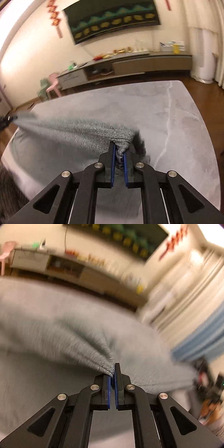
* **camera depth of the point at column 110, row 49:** 172 centimeters
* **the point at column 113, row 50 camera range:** 167 centimeters
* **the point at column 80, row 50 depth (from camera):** 182 centimeters
